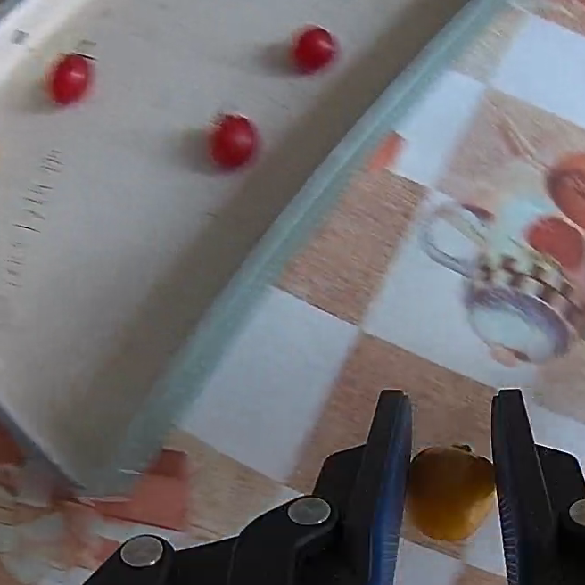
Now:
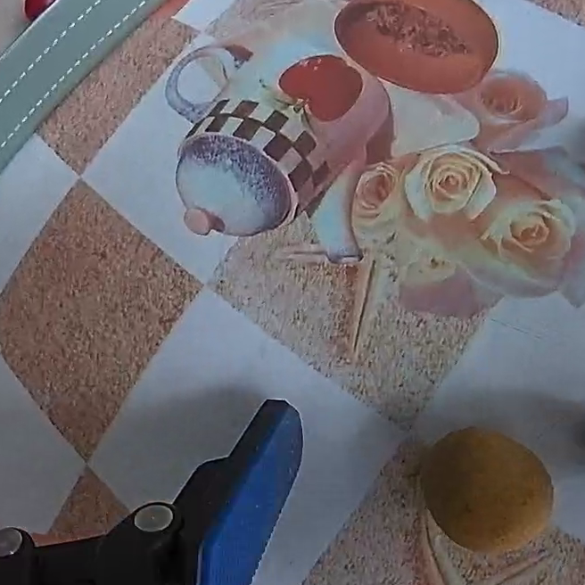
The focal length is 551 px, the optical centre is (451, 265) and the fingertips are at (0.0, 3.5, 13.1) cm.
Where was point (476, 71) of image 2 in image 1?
out of view
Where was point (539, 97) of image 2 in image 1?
out of view
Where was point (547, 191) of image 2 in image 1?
out of view
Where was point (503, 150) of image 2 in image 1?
out of view
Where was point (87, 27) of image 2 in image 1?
[332, 185]
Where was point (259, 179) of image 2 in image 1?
[541, 319]
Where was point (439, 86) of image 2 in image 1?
out of view
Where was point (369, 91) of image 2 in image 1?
out of view
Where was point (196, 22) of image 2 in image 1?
[420, 178]
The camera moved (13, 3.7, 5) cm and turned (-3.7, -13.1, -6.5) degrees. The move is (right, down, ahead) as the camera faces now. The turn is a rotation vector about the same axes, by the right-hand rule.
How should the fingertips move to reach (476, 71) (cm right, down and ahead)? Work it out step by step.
Same point in image 1: out of view, so can't triangulate
Depth by eye ≈ 15.2 cm
Right of the camera ≈ 0.7 cm
Down from the camera ≈ -5.6 cm
Offset = (right, down, depth) - fingertips = (0.7, -5.6, 15.2) - (0.0, 3.5, 13.1) = (0.7, -9.1, 2.1) cm
Would the fingertips close on that exact spot? no
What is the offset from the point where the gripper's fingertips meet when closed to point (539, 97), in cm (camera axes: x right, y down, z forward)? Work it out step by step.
Same point in image 1: out of view, so can't triangulate
Depth by eye ≈ 14.9 cm
Right of the camera ≈ 2.5 cm
Down from the camera ≈ -4.7 cm
Offset = (right, down, depth) - fingertips = (2.5, -4.7, 14.9) - (0.0, 3.5, 13.1) = (2.5, -8.2, 1.8) cm
Would the fingertips close on that exact spot? no
